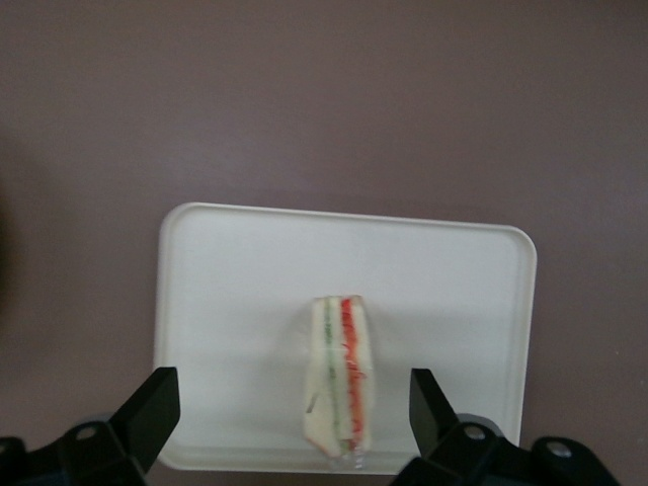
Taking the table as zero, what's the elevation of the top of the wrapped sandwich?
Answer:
104 mm
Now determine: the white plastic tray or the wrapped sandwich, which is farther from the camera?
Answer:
The white plastic tray
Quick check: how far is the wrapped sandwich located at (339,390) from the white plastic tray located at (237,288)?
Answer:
144 mm
